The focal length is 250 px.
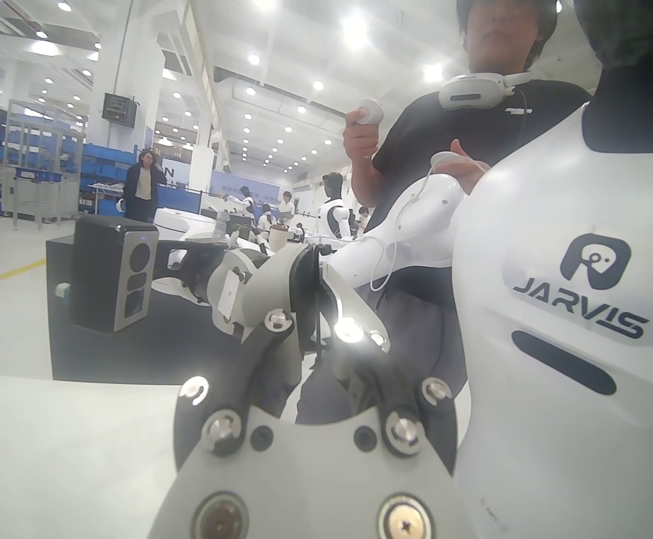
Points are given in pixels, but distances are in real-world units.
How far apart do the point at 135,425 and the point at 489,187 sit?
27.57 inches

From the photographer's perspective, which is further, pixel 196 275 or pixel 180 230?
pixel 180 230

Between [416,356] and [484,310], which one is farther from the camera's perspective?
[416,356]

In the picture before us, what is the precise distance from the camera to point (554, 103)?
1.636 ft

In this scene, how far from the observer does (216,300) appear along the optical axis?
0.218 m

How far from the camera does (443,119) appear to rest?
64.6cm

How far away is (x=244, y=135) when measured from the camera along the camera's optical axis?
717.9 centimetres

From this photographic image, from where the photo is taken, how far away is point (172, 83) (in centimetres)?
604.7

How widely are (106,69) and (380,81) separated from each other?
19.268 feet

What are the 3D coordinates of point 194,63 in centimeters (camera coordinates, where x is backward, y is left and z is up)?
(-546.5, 292.7, 489.0)

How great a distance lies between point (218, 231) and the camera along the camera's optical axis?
27.2 cm

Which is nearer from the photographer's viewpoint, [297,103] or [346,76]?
[346,76]

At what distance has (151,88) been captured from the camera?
4984 mm

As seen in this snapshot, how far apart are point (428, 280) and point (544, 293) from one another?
40.2 cm

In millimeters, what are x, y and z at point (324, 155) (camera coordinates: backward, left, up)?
(-7138, -210, 3364)

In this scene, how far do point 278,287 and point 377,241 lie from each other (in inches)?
13.31

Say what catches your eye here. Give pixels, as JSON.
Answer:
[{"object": "strand", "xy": [318, 305]}]

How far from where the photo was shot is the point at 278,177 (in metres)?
7.159
